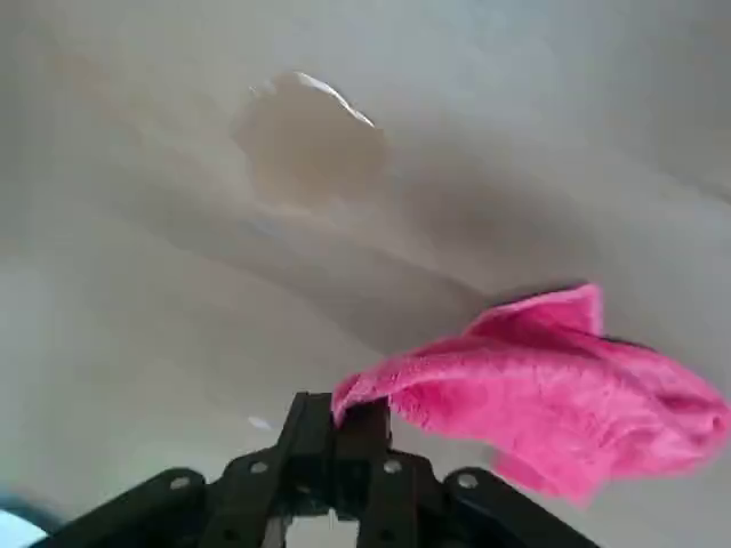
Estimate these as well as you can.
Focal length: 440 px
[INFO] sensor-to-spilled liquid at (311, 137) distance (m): 0.263
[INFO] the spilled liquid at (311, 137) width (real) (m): 0.088
